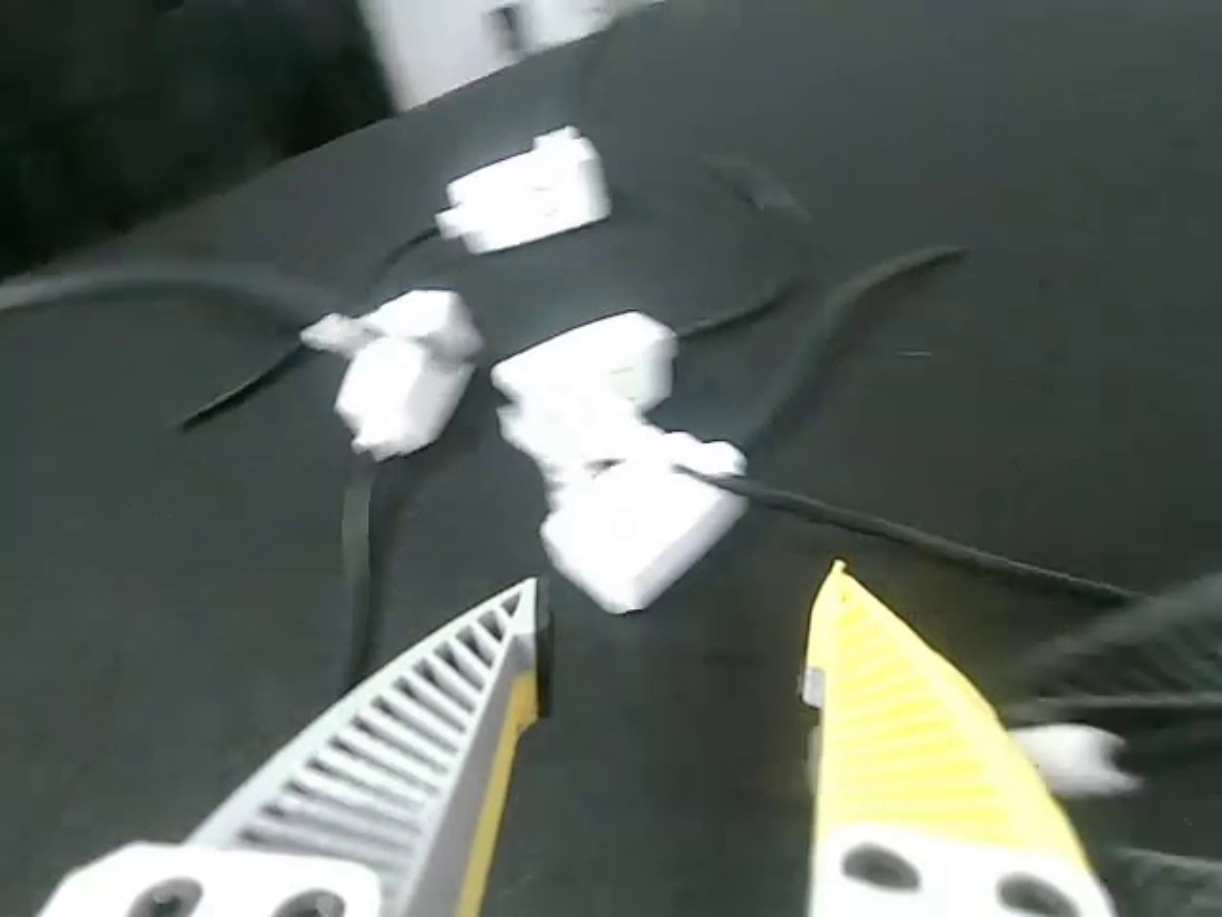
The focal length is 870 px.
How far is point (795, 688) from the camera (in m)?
0.223
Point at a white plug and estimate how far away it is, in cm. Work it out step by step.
Position in the image: (531, 195)
Edges: (508, 160), (535, 240)
Size in pixels = √((535 − 508)² + (240 − 160)²) = 84 px
Physical size ≈ 3.3 cm
Depth = focal length × physical size ÷ size in pixels = 870 × 3.3 ÷ 84 = 34.2 cm
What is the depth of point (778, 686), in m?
0.224
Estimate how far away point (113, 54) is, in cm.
43.9
